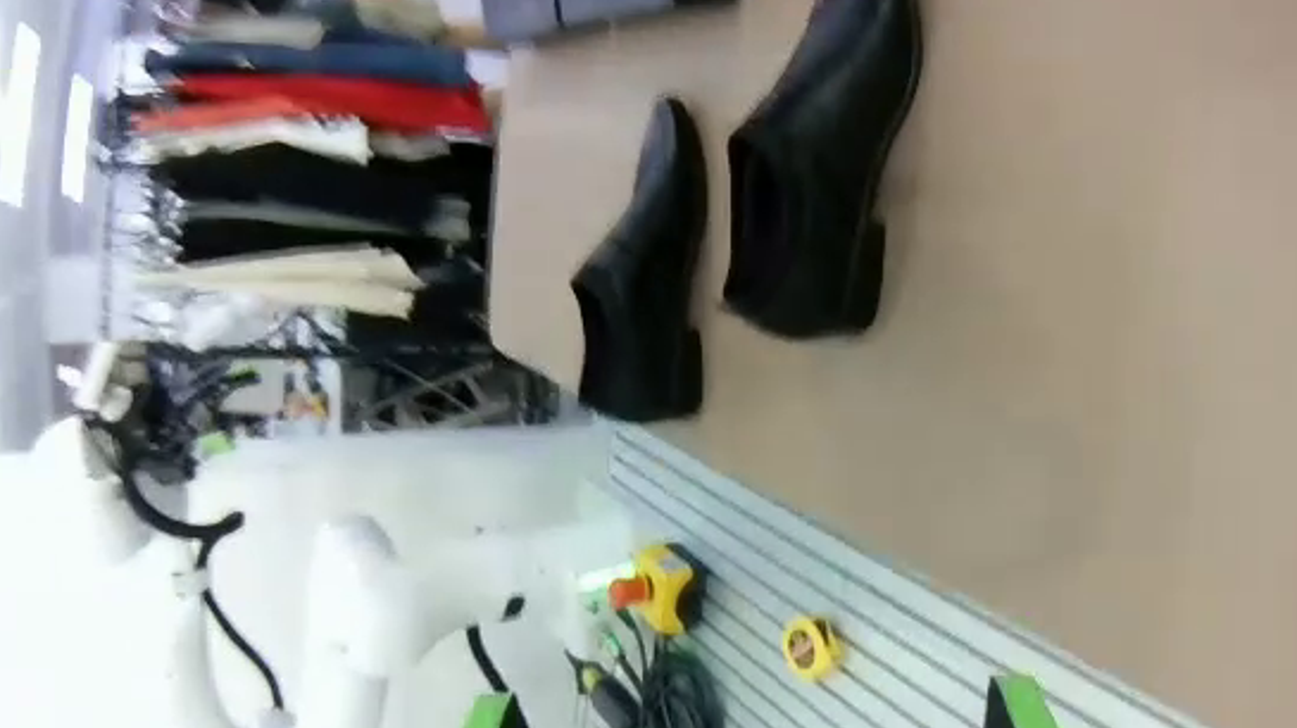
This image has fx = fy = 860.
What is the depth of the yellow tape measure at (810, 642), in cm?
83.2
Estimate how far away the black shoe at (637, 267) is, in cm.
73.7
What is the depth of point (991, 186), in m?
0.462
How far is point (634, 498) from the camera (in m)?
1.109
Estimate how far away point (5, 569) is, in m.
1.140
